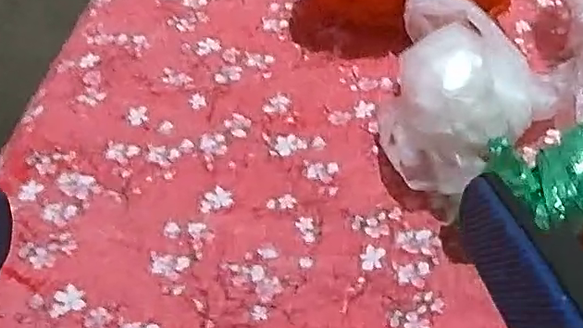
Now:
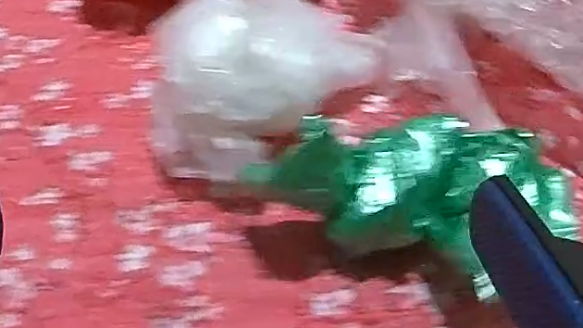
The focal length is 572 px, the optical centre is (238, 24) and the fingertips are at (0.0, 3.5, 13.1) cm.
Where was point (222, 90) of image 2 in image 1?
[467, 116]
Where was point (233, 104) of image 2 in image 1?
[473, 128]
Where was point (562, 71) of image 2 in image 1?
out of view
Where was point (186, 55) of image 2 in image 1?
[433, 83]
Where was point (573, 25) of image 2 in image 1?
out of view
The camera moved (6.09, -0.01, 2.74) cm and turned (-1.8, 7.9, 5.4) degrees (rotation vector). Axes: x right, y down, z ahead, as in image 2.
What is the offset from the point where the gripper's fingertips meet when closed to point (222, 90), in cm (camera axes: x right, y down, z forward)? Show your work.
Same point in image 1: (467, 116)
Lens distortion: too large to triangulate
Depth by eye ≈ 17.2 cm
Right of the camera = (x − centre x) × depth ÷ focal length = (222 − 238) × 17.2 ÷ 572 = -0.5 cm
Down from the camera = (y − centre y) × depth ÷ focal length = (90 − 24) × 17.2 ÷ 572 = 2.0 cm
From the fingertips = (right, down, depth) − fingertips = (-0.5, 2.0, 17.2) − (0.0, 3.5, 13.1) = (-0.5, -1.5, 4.1) cm
Between the fingers? no
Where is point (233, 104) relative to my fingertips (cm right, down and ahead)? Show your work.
Same point in image 1: (473, 128)
Lens distortion: too large to triangulate
Depth by eye ≈ 17.2 cm
Right of the camera = (x − centre x) × depth ÷ focal length = (233 − 238) × 17.2 ÷ 572 = -0.2 cm
Down from the camera = (y − centre y) × depth ÷ focal length = (104 − 24) × 17.2 ÷ 572 = 2.4 cm
From the fingertips = (right, down, depth) − fingertips = (-0.2, 2.4, 17.2) − (0.0, 3.5, 13.1) = (-0.2, -1.1, 4.1) cm
Between the fingers? no
